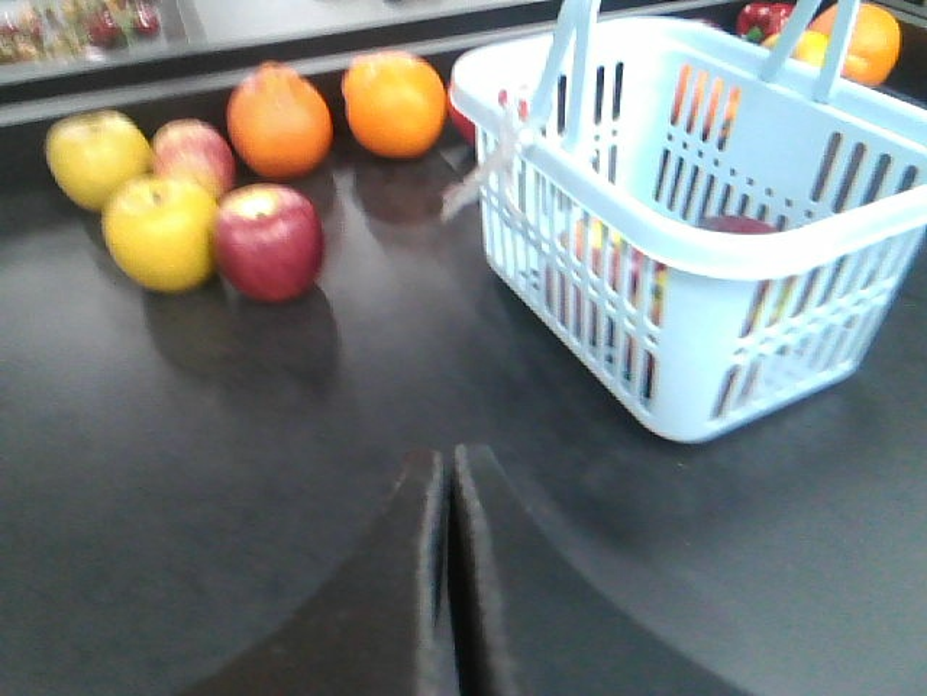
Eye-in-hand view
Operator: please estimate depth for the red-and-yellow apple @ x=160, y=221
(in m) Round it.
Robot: 0.50
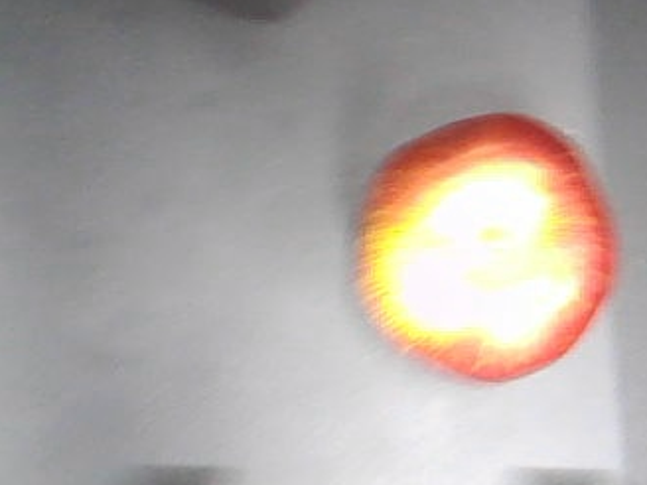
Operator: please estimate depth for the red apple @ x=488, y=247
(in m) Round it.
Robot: 0.26
